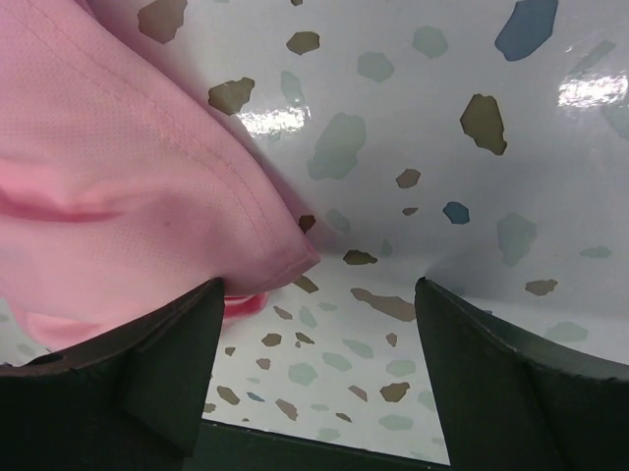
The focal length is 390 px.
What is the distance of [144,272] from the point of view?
5.77 inches

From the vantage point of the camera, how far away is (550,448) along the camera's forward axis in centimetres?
6.5

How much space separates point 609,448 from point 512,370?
2.1cm

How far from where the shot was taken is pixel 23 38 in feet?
0.36

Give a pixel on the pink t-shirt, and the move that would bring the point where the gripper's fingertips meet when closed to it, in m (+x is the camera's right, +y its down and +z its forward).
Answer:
(138, 196), offset (-0.064, -0.034, -0.013)

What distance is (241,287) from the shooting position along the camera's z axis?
0.15m

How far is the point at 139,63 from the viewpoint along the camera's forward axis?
117mm

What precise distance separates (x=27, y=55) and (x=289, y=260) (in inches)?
4.03

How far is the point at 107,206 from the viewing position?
139 mm

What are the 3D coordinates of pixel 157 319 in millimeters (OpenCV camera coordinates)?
(-43, 20, 101)

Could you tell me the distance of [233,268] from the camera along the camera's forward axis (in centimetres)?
14.7

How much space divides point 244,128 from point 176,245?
0.163 feet

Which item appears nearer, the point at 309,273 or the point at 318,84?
the point at 318,84

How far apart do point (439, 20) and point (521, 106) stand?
0.03m

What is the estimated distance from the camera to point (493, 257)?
5.40 inches

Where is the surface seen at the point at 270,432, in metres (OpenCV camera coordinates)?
(-0.035, 0.128, 0.258)

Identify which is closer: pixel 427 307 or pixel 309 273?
pixel 427 307

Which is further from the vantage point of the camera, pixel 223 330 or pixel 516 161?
pixel 223 330
